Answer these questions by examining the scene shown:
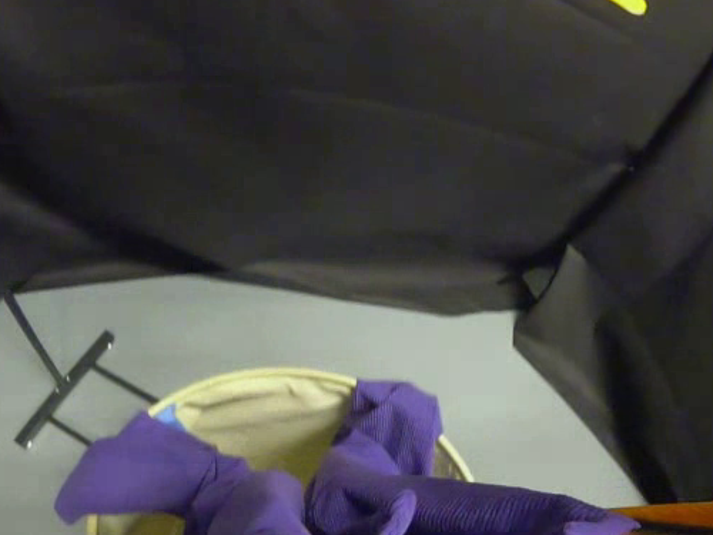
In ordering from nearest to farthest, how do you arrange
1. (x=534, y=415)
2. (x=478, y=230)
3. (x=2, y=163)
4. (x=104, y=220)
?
1. (x=2, y=163)
2. (x=104, y=220)
3. (x=478, y=230)
4. (x=534, y=415)

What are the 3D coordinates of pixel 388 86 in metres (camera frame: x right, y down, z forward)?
(0.056, -0.302, 0.619)

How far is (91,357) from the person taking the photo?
0.789 meters

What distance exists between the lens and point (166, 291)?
96.5 centimetres

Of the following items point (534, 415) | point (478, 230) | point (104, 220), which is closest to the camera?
point (104, 220)

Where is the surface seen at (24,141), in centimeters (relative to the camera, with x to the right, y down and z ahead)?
(-50.1, -26.8, 56.8)

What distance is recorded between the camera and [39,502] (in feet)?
1.824

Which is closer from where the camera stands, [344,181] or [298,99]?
[298,99]

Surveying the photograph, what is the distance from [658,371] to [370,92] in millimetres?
1039

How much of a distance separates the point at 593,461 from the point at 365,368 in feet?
2.625

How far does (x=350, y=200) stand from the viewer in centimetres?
78.8

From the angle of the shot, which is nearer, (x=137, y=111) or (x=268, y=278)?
(x=137, y=111)

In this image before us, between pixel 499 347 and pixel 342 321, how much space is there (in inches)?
19.44

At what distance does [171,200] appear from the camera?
0.727 m

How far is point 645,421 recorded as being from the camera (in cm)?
105.6

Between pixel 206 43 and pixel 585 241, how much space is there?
0.918 metres

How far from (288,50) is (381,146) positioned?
0.224 meters

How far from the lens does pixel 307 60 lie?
58.0cm

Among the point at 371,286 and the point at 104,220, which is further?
the point at 371,286

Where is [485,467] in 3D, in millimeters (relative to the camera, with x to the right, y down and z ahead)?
(351, 551, 1030)

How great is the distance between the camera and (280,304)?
1.039 meters

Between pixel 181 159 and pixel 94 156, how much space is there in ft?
0.469

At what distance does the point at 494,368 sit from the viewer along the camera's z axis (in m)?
1.205
